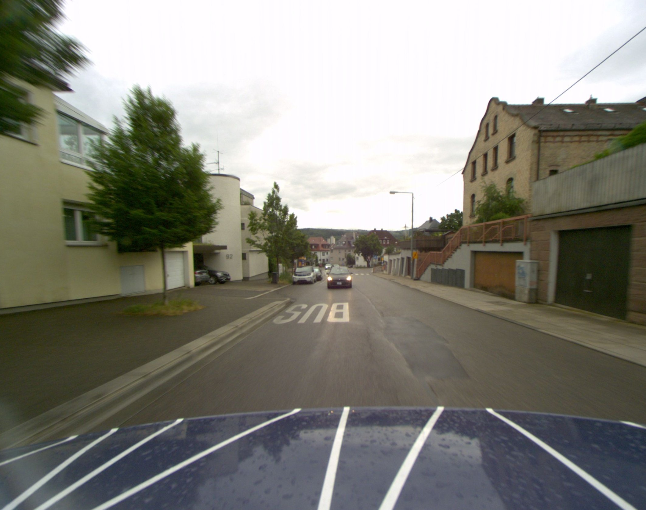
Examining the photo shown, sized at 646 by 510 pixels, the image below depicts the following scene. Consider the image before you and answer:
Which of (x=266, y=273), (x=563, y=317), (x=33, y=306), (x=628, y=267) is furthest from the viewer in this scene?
(x=266, y=273)

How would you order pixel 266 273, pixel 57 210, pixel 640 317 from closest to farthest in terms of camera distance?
pixel 640 317, pixel 57 210, pixel 266 273

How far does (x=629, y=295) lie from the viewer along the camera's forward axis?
5998 mm

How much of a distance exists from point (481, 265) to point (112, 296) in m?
16.5

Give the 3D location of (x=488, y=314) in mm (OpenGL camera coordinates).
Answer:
(5365, -1908, -8436)

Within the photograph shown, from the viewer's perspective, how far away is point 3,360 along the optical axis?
5312mm

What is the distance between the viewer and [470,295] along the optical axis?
1274 cm

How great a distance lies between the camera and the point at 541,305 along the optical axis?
8785 millimetres

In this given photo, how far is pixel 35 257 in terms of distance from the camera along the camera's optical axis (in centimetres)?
909

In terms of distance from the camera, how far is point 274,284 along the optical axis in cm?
2338

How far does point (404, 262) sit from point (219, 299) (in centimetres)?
2411

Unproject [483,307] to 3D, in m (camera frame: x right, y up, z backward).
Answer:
(5.95, -1.95, -9.68)

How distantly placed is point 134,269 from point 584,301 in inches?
655

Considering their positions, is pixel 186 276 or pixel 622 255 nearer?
pixel 622 255

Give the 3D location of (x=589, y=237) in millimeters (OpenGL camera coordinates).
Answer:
(7571, 486, -7218)

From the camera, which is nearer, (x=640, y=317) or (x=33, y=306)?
(x=640, y=317)

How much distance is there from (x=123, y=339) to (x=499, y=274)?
533 inches

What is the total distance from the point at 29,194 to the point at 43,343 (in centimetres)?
523

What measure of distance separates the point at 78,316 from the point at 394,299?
1131cm

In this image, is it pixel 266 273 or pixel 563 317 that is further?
pixel 266 273

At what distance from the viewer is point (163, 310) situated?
31.2 feet

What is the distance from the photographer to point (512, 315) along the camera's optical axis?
8033 mm

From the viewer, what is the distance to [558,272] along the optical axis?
328 inches
